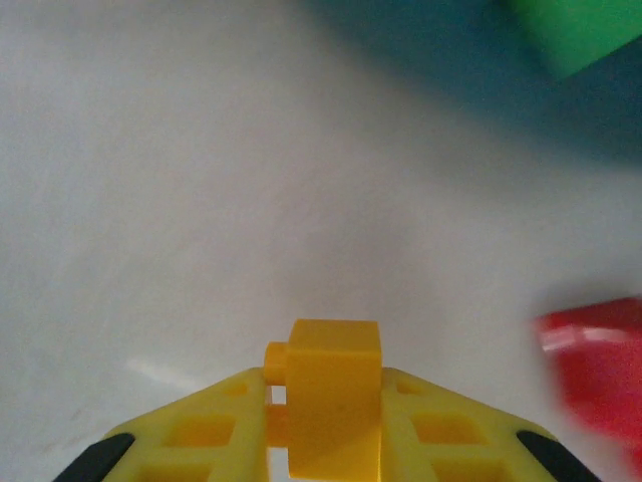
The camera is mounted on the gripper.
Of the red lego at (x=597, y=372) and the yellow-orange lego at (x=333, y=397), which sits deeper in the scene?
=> the red lego
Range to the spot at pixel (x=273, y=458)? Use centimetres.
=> about 13.6 centimetres
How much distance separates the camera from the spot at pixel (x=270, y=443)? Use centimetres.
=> about 8.2 centimetres
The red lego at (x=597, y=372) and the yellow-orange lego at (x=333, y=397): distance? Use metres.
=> about 0.081 metres
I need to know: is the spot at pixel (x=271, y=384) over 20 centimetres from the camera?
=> no
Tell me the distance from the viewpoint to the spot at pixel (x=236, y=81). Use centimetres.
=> about 12.5 centimetres
